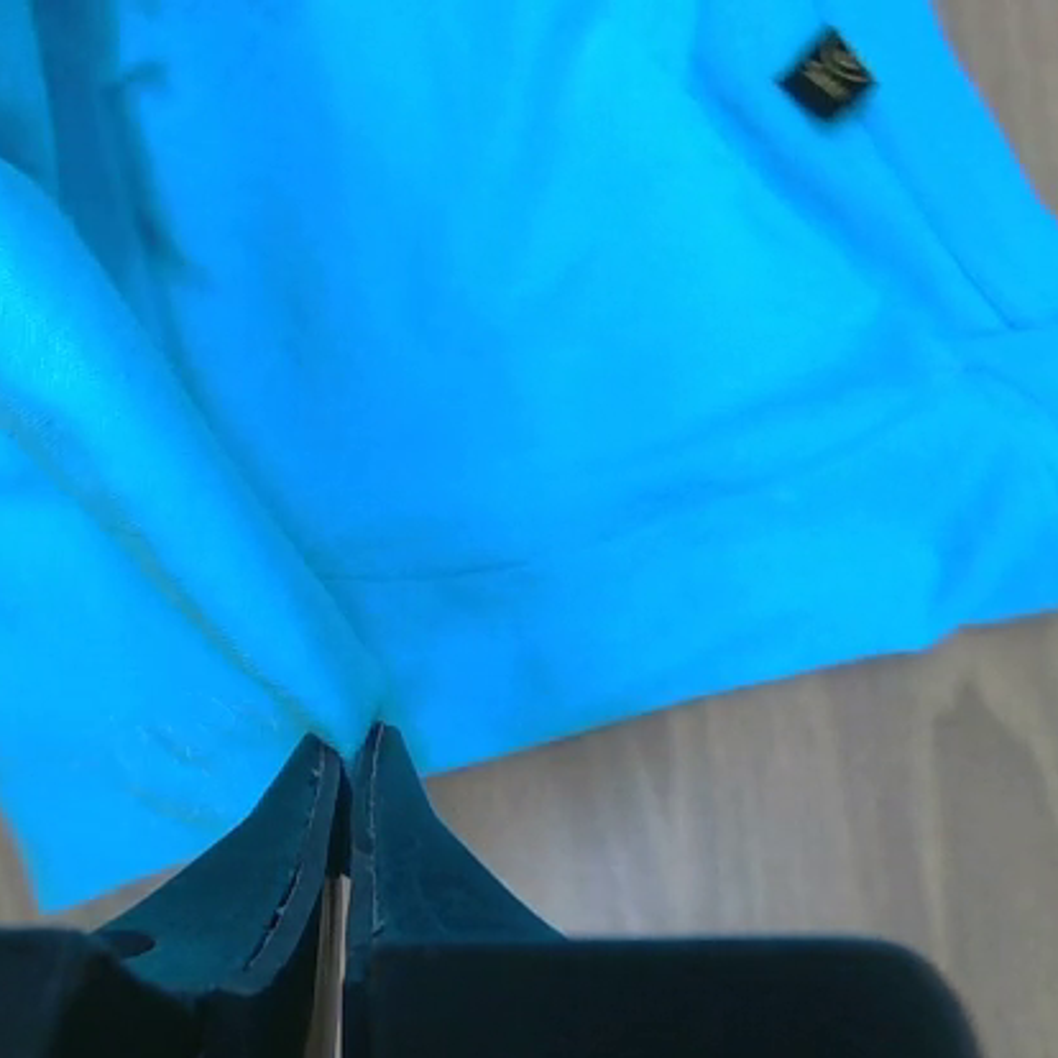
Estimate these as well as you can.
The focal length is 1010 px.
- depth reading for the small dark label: 22 centimetres.
